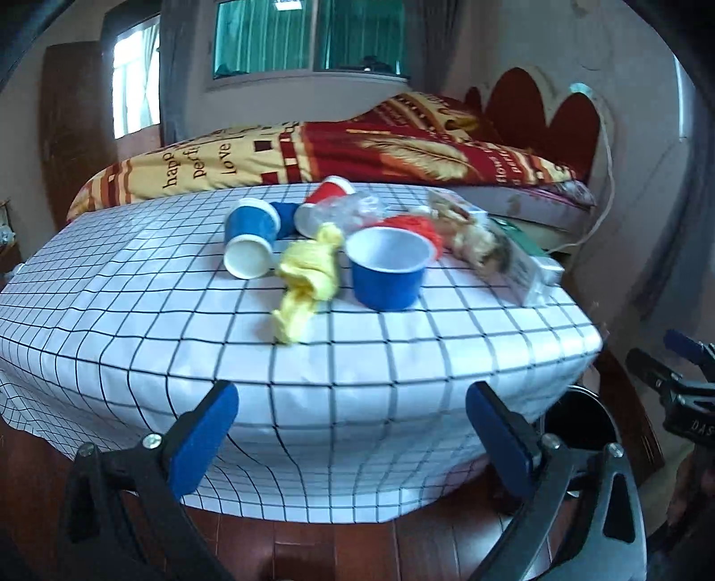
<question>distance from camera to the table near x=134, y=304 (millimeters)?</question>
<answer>240 mm</answer>
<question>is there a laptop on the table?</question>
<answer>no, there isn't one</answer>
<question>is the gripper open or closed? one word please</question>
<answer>open</answer>
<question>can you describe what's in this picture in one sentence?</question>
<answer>a gripper faces a table with a white checked cloth holding paper cups, crumpled wrappers and small boxes, with a bed and a window behind it.</answer>
